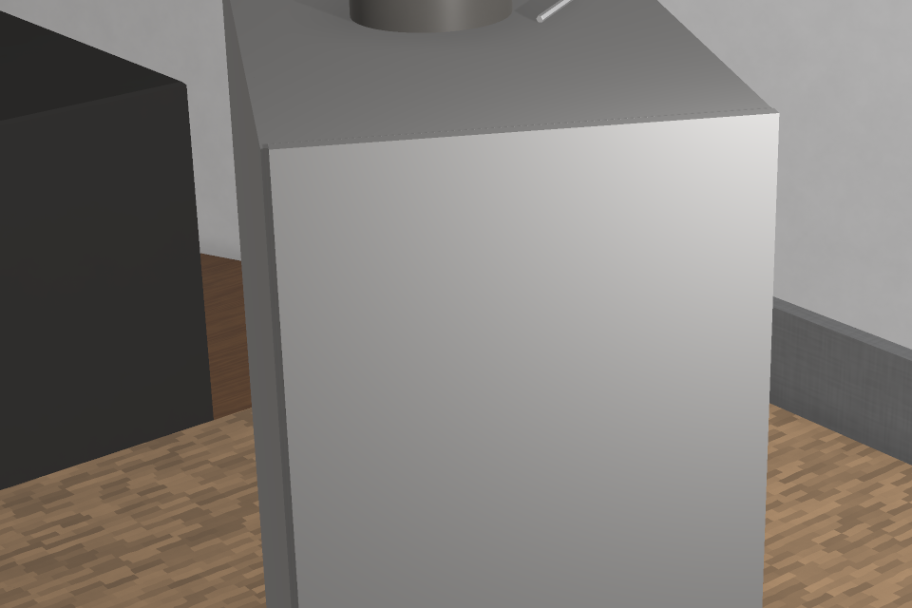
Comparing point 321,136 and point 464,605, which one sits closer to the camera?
point 321,136

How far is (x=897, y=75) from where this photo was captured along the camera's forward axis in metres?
3.272

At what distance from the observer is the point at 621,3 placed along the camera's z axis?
1.112 metres

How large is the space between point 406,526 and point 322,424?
0.069 m

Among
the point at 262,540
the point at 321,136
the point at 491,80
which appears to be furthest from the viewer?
the point at 262,540

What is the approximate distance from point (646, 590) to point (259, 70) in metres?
0.323

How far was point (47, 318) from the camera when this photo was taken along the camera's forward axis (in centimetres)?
227.3

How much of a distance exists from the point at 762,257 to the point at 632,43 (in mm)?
158

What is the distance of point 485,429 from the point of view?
0.946 meters

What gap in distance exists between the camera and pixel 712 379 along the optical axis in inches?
37.56

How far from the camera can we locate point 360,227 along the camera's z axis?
89.8 centimetres

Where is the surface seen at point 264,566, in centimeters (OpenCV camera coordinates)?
(-13.8, 18.9, 143.6)

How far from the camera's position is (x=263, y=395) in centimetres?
112.8

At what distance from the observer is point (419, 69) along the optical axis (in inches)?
39.19

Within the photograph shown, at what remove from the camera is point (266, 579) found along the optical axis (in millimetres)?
1410

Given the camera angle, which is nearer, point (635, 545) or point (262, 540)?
point (635, 545)

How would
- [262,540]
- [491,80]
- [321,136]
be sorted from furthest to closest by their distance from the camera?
1. [262,540]
2. [491,80]
3. [321,136]

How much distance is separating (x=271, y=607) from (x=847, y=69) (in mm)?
2195

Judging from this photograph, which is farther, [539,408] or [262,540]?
[262,540]

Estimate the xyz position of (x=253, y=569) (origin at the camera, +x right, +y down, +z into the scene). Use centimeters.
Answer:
(-17.1, 22.4, 168.5)

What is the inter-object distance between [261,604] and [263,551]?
0.709 feet

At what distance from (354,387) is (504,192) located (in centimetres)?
11.5

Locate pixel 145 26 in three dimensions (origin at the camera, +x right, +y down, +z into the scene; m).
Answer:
(-0.627, -0.561, 4.037)
